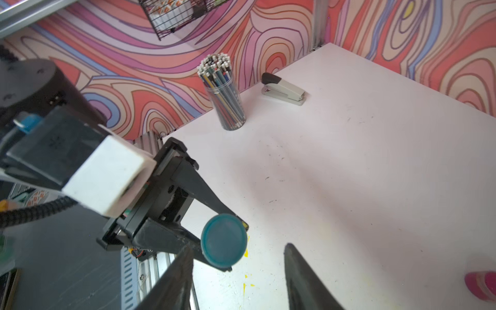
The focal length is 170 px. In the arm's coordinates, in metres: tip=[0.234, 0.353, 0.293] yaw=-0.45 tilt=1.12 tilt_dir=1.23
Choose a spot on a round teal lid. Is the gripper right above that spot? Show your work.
Round teal lid: at (224, 240)
Going straight down, the gripper lands at: (273, 283)
Gap right in the picture ≈ -0.018 m
Gap up in the picture ≈ 0.011 m
Picture right, in the arm's axes = (cos(yaw), sin(yaw)) = (cos(-0.45), sin(-0.45)) = (0.900, -0.435)
Picture up, in the arm's axes = (-sin(yaw), cos(yaw)) = (0.435, 0.900)
Move = gap right * picture right + gap up * picture up = -0.018 * (0.900, -0.435) + 0.011 * (0.435, 0.900) = (-0.011, 0.018) m
Goal = tip + move = (0.234, 0.353) + (-0.011, 0.018) = (0.223, 0.371) m
Distance to move = sqrt((-0.011)^2 + 0.018^2) = 0.021 m
Lined up (within 0.02 m)? 0.021 >= 0.02, so no
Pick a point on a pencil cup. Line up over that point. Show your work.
Pencil cup: at (224, 95)
Going straight down, the gripper lands at: (273, 283)
Gap right in the picture ≈ -0.079 m
Gap up in the picture ≈ 0.368 m
Picture right, in the arm's axes = (cos(yaw), sin(yaw)) = (cos(-0.45), sin(-0.45)) = (0.900, -0.435)
Picture up, in the arm's axes = (-sin(yaw), cos(yaw)) = (0.435, 0.900)
Move = gap right * picture right + gap up * picture up = -0.079 * (0.900, -0.435) + 0.368 * (0.435, 0.900) = (0.089, 0.366) m
Goal = tip + move = (0.234, 0.353) + (0.089, 0.366) = (0.323, 0.719) m
Distance to move = sqrt(0.089^2 + 0.366^2) = 0.377 m
Lined up before moving (within 0.02 m)? 0.377 >= 0.02, so no
